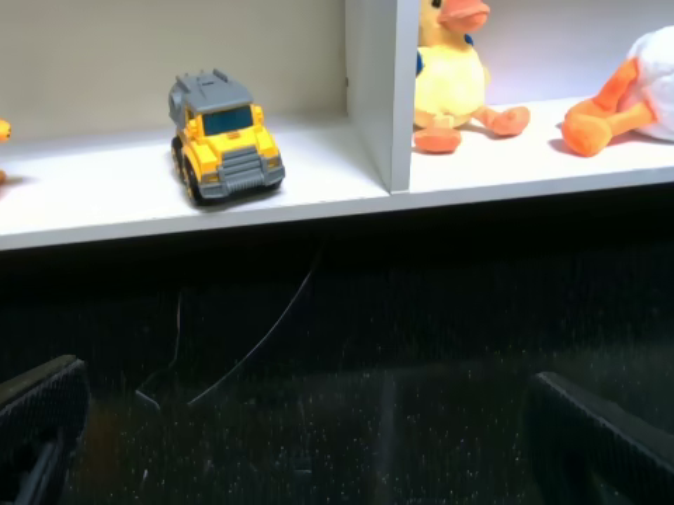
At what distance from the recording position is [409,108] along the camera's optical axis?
0.271 m

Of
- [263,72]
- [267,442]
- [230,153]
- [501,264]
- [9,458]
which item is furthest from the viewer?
[263,72]

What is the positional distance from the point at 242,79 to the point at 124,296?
0.751ft

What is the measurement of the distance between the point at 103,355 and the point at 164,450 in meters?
0.102

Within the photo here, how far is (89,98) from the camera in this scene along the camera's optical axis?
16.20 inches

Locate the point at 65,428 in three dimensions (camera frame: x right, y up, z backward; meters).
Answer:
(-0.055, -0.036, -0.085)

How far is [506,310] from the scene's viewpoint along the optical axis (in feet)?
1.128

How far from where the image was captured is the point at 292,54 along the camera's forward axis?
42.1 centimetres

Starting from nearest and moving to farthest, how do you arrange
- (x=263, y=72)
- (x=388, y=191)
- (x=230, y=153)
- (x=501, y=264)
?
1. (x=230, y=153)
2. (x=388, y=191)
3. (x=501, y=264)
4. (x=263, y=72)

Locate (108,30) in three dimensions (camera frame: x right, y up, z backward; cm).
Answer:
(-20.4, 19.9, -38.4)

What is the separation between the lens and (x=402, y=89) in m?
0.263

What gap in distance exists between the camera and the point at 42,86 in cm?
39.8

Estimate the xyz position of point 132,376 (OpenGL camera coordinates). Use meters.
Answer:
(-0.138, -0.084, -0.292)

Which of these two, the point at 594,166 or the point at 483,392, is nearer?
the point at 483,392

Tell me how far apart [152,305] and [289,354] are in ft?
0.420

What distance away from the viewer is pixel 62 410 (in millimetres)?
84

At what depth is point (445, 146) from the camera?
349 mm

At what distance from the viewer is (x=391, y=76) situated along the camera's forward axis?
0.268 m

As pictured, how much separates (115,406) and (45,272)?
197mm

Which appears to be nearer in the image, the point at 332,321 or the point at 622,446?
the point at 622,446

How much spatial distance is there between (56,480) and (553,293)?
349 mm

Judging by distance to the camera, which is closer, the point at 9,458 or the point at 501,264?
the point at 9,458

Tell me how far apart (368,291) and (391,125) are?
0.450 feet
